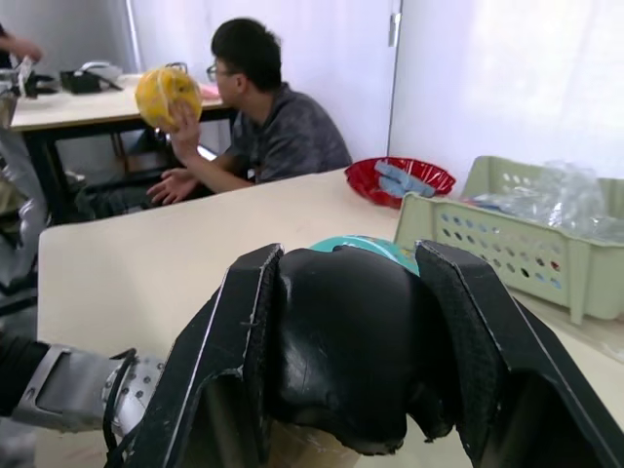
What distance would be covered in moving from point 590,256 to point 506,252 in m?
0.100

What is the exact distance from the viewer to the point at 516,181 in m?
0.715

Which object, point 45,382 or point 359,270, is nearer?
point 359,270

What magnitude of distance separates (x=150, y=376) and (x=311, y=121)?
3.258 ft

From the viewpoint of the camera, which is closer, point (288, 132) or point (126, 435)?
point (126, 435)

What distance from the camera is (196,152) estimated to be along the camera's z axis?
1123mm

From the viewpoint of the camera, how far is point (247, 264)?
80mm

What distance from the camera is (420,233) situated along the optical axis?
0.603m

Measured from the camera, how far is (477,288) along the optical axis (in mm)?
68

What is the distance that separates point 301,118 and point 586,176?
824 mm

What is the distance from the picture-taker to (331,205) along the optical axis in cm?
82.4

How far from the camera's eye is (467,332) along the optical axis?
6.6cm

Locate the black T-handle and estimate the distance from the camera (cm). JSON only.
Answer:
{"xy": [346, 336], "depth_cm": 7.0}

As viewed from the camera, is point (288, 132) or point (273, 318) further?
point (288, 132)

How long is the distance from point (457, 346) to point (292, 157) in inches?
43.88

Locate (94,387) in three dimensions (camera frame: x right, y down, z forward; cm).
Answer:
(-18.3, 13.2, 31.3)

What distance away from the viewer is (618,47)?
63.3 cm

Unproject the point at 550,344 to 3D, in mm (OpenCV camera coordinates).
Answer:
(39, 18, 60)
